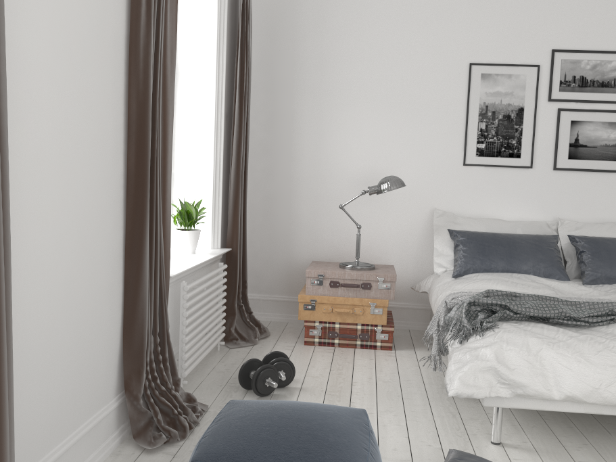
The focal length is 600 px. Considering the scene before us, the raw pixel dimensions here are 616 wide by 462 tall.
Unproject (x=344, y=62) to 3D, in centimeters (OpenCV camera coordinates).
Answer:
(30, -136, 485)

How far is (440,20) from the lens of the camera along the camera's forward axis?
4.75 meters

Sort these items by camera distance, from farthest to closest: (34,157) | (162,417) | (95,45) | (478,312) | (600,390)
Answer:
(478,312)
(162,417)
(600,390)
(95,45)
(34,157)

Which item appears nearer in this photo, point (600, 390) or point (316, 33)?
point (600, 390)

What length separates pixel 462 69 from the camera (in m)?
4.76

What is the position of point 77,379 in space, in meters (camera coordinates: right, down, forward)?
(-0.86, 0.55, 2.26)

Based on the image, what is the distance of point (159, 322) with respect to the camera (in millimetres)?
2876

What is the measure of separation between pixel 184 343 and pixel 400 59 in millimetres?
2877

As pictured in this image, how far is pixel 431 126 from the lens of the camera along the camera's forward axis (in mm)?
4819

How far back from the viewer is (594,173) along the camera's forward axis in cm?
472

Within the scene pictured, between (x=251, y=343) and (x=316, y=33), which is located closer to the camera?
(x=251, y=343)

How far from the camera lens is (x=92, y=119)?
2.28 metres

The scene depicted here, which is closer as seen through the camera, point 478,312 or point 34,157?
point 34,157

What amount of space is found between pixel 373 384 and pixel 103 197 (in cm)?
195

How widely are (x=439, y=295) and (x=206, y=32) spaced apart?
2385mm

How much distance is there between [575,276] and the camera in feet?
14.3

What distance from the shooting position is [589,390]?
2.53m

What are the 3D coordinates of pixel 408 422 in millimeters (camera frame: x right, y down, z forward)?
(501, 959, 2986)

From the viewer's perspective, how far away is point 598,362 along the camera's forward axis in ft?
8.45

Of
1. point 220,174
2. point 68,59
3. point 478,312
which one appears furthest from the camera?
point 220,174

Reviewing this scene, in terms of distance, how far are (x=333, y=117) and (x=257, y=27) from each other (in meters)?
0.96

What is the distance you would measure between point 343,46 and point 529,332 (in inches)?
116

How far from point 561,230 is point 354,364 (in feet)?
6.59
